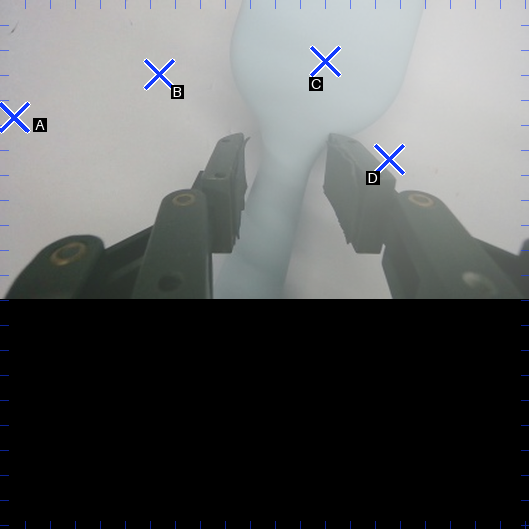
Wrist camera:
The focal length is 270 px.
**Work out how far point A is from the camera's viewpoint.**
13 cm

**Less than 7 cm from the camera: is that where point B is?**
no

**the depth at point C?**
11 cm

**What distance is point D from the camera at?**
14 cm

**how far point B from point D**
12 cm

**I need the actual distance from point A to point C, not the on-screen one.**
15 cm

